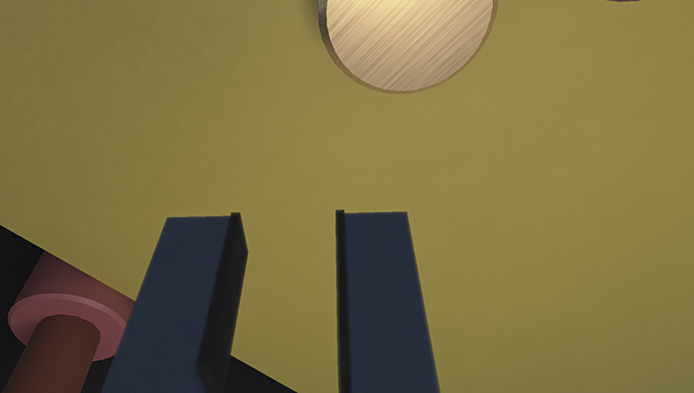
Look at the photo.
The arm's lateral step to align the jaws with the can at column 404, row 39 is 4.4 cm right.
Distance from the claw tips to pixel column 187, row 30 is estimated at 19.8 cm.
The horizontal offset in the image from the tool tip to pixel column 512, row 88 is 11.7 cm right.
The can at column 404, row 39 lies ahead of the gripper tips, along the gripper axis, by 15.2 cm.
